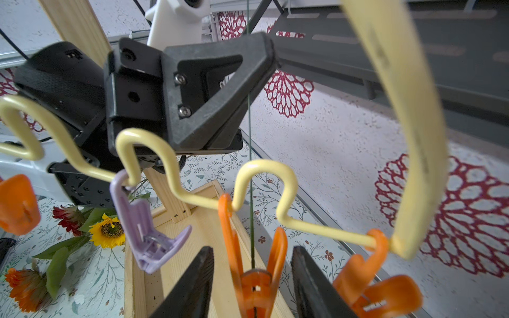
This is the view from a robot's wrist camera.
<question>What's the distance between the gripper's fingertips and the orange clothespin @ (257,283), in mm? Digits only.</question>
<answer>11</answer>
